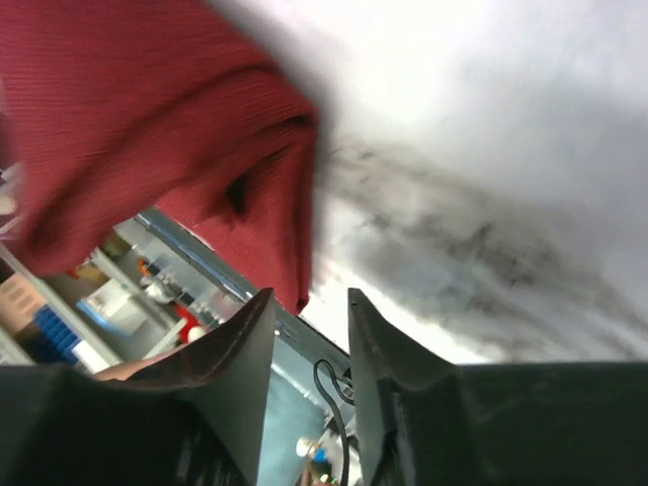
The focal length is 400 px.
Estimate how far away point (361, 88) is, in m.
0.082
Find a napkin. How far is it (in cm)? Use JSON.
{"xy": [153, 111], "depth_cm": 8.3}
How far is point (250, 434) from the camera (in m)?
0.101
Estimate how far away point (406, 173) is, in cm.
9.3
